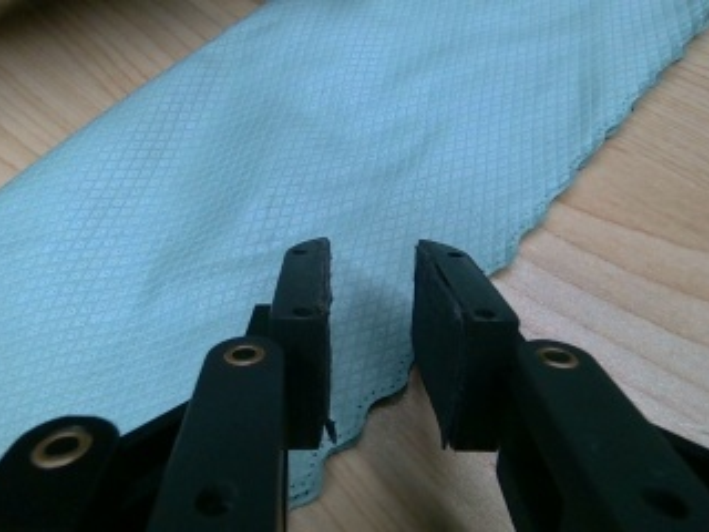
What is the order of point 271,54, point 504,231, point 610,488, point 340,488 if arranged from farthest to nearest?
1. point 271,54
2. point 504,231
3. point 340,488
4. point 610,488

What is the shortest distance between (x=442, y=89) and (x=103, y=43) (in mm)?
128

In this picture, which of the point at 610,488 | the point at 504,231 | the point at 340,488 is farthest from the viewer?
the point at 504,231

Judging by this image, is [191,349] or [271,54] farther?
[271,54]

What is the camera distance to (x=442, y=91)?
15.0 cm

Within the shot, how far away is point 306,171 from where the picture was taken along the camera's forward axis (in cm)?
13.7

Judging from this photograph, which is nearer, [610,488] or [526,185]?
[610,488]

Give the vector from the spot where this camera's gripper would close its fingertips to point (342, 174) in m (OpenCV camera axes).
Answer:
(-0.007, -0.032, 0.023)

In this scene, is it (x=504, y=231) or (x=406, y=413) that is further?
(x=504, y=231)

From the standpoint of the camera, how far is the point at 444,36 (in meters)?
0.164

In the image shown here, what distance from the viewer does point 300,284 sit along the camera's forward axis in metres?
0.081

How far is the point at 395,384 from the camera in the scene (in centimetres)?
10.2

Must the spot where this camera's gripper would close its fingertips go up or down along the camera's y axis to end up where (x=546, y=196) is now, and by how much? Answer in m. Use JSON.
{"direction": "up", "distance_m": 0.025}

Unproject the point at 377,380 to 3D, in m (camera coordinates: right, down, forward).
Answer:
(0.005, 0.023, 0.096)

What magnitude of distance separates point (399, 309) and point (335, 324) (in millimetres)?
14

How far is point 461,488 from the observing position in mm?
96

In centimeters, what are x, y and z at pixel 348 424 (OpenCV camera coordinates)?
(-0.1, 3.3, 10.2)

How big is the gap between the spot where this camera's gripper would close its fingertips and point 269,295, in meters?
0.024

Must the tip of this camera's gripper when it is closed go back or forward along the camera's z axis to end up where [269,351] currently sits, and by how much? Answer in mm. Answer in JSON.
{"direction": "back", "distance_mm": 42}

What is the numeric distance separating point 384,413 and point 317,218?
0.053m

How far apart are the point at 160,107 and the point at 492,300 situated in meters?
0.128

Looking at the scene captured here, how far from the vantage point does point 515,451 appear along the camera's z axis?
0.069 meters

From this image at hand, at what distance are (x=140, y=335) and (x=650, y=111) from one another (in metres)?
0.153

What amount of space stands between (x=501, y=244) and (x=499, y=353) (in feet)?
0.186

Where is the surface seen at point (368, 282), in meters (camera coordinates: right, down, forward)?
(0.003, 0.004, 0.114)

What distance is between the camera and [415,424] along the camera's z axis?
4.04 inches

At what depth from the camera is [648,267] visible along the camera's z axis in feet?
0.386
